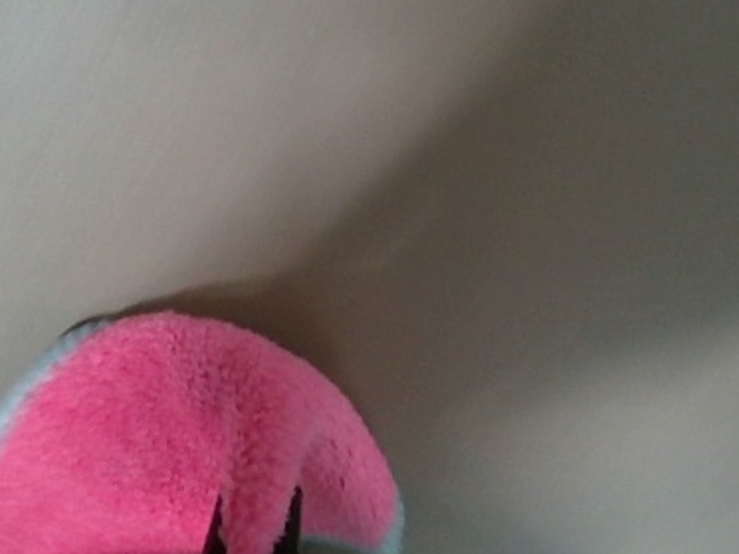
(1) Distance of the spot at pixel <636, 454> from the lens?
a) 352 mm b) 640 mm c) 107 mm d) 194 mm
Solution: d) 194 mm
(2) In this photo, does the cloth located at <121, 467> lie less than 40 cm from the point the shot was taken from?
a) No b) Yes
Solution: b) Yes
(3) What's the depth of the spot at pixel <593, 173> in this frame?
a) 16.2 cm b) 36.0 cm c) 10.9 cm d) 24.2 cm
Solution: a) 16.2 cm
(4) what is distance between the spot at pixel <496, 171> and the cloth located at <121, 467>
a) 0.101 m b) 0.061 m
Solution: a) 0.101 m
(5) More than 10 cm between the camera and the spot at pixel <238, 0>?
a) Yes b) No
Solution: a) Yes
